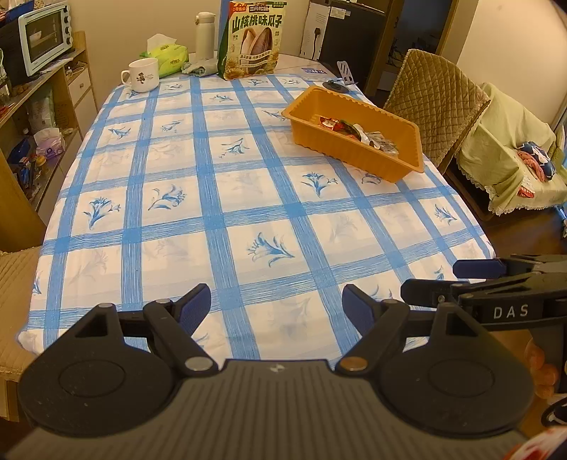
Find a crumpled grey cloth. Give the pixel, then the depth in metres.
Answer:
(200,67), 0.654 metres

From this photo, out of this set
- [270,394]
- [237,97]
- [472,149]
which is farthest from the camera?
[472,149]

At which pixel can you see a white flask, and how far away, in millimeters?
[205,32], 701 millimeters

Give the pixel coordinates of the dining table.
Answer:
[226,197]

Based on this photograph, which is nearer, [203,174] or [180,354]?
[180,354]

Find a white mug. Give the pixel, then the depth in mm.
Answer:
(141, 75), 546 mm

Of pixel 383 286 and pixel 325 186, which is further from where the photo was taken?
pixel 325 186

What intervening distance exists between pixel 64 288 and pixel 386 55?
321.3 centimetres

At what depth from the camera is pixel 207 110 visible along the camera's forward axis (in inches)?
21.49

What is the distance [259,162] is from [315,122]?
8.22 inches

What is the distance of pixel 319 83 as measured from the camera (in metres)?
0.752

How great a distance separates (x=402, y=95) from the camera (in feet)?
3.203

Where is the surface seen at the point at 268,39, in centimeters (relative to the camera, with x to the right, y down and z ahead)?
(-2.3, -53.8, 63.8)

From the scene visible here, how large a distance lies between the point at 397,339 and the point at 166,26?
1.523 meters

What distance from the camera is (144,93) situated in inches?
23.19

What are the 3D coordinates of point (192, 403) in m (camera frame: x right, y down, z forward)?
(-0.018, 0.039, 0.045)

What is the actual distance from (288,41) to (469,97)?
99.8 cm

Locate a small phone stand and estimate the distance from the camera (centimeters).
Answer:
[345, 74], 69.6 centimeters

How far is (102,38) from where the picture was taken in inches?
35.67

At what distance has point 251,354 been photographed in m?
0.252

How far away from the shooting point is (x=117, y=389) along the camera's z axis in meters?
0.044

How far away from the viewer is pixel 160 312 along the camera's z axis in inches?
3.36
